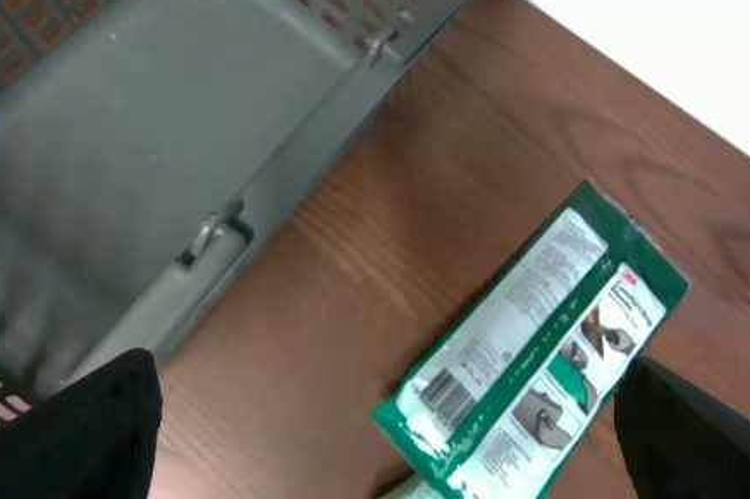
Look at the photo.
Quick one: in the hand's frame, is the teal packet seen at <491, 410> up or down from the tool line, and how far? [inches] Roughly is fine. Leave out the unit. Use signs: + is up.
Answer: -11
Quick check: fingertips to the teal packet seen at <491, 410>, along the approach axis, how far? [inches] Roughly is fine. Leave out the unit.
Answer: 9
Relative to the gripper, how far over to the left or right is the teal packet seen at <491, 410>? [inches] Roughly is fine. Leave out the unit. Use signs: + is right.
Answer: 3
